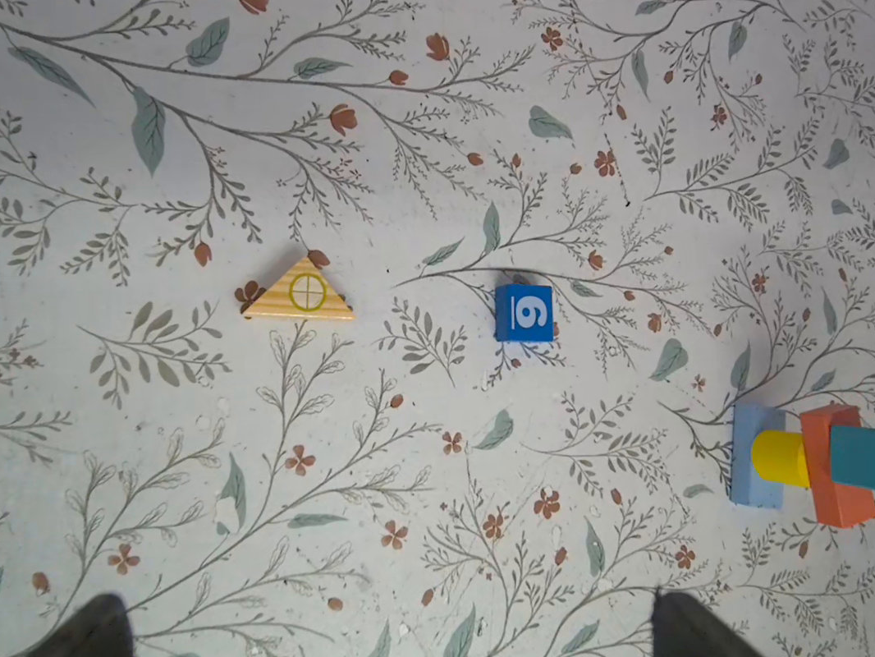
Is the x-value of the wooden triangle at (297,293) larger than that of the blue cube at (523,314) in the image?
Answer: no
From the camera's own point of view, is the wooden triangle at (297,293) toward its left or right?
Answer: left
